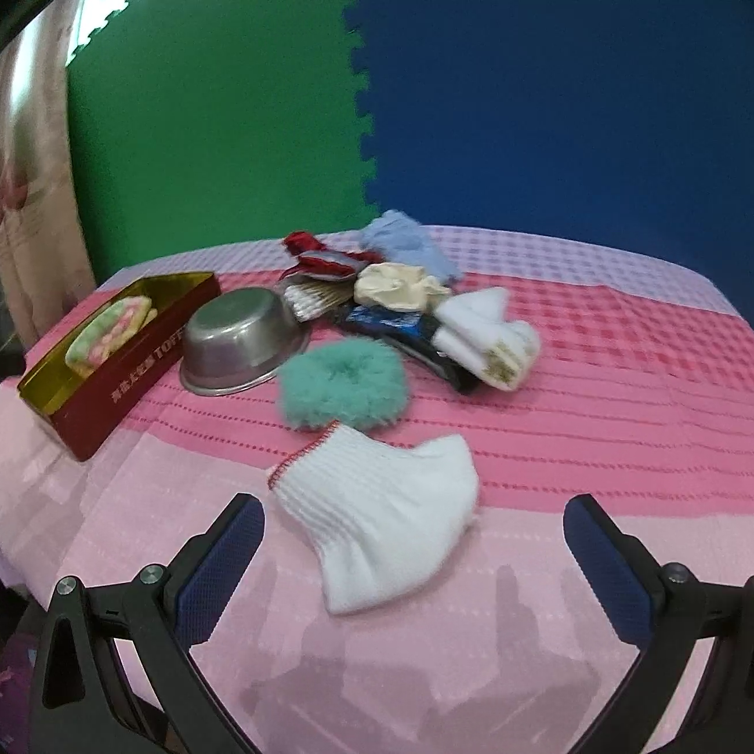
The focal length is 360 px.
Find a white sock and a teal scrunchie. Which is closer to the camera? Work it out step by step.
White sock: at (384, 511), depth ≈ 15.3 cm
Teal scrunchie: at (342, 386), depth ≈ 21.7 cm
Compare the depths: 15.3 < 21.7
Closer: white sock
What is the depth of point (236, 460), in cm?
22.1
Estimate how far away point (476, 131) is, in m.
0.420
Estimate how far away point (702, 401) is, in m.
0.228
